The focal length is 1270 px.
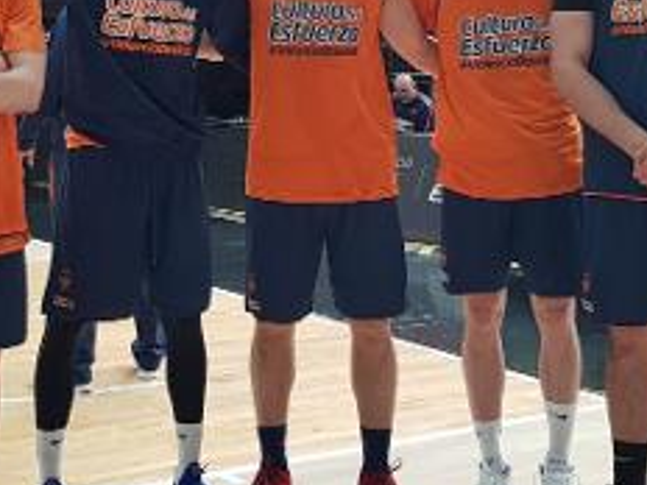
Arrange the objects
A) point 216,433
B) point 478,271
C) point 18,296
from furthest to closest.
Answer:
point 216,433 > point 478,271 > point 18,296

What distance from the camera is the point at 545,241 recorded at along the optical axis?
3942 mm

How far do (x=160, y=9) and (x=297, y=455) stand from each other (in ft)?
5.85

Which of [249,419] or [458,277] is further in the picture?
[249,419]

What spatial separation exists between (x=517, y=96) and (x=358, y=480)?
52.5 inches

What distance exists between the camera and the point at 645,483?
12.5 feet

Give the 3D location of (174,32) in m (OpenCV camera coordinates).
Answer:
(-0.44, -0.62, 3.67)

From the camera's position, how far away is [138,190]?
3.65 m

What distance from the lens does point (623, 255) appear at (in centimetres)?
357

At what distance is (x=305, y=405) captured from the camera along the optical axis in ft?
17.4

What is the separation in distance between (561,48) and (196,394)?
4.85ft

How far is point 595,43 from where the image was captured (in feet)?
12.0

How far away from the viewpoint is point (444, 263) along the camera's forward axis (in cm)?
406

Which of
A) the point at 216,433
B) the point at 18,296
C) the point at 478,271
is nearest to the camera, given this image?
the point at 18,296

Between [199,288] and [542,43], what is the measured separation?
4.28ft

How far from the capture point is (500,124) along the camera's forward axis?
394 centimetres

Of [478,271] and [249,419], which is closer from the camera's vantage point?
[478,271]

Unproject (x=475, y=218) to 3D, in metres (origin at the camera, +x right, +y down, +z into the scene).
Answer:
(0.47, -0.08, 3.98)

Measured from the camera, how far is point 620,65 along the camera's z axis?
3599 mm

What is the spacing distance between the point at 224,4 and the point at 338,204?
0.70 metres

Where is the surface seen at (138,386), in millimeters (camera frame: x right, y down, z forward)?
(-833, 643, 5710)

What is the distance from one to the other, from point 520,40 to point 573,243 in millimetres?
645

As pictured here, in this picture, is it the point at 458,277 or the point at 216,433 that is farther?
the point at 216,433
